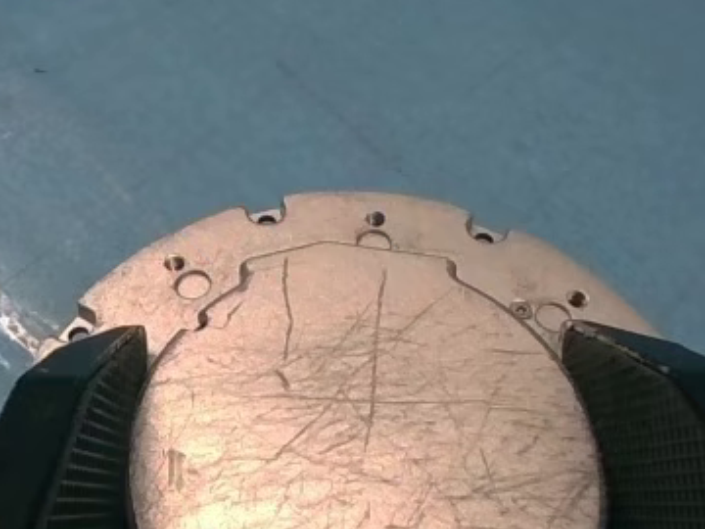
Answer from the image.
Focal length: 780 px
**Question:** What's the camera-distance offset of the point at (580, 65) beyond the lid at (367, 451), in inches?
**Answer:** Roughly 5.5 inches.

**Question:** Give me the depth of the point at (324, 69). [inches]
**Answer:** Roughly 8.6 inches.

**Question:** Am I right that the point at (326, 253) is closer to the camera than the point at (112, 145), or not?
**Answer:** Yes.

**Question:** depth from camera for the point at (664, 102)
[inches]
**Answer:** Roughly 8.9 inches.

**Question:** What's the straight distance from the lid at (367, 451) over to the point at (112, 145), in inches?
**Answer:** Roughly 5.0 inches.

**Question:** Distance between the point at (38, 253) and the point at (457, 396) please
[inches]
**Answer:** Roughly 4.3 inches.

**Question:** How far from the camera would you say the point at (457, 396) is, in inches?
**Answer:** Roughly 3.8 inches.

